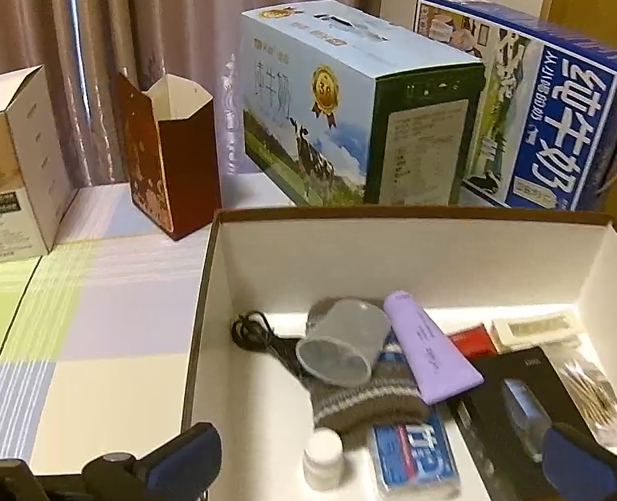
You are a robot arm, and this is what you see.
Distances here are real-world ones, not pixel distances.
Tell me how far it is between the spot at pixel [259, 378] and the spot at pixel [538, 220]. About 26.7 cm
What distance is the spot at pixel [130, 253] from the camera at? About 52.4 cm
Checking: how far is the spot at pixel [259, 378] from my camera right now? About 40.0 cm
Let me know whether the spot at pixel [538, 220] is farther from the camera than 16 cm. Yes or no? Yes
